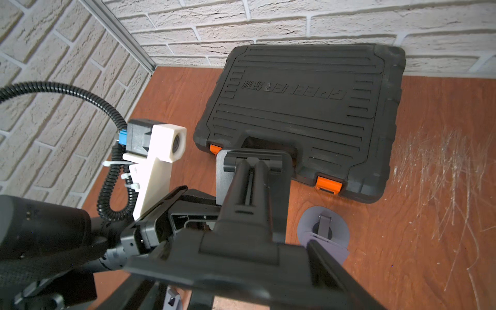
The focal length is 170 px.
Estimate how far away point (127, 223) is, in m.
0.172
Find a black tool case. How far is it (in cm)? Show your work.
Location: (309, 107)
Edges: (220, 75), (396, 130)
Size in the image = √((396 - 220)² + (130 - 75)²) = 184 px
Actual size ≈ 35.7 cm
Distance = focal length × actual size / size in the image = 170 × 35.7 / 184 = 33.0 cm
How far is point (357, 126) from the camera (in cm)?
28.6
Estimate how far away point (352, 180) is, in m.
0.263
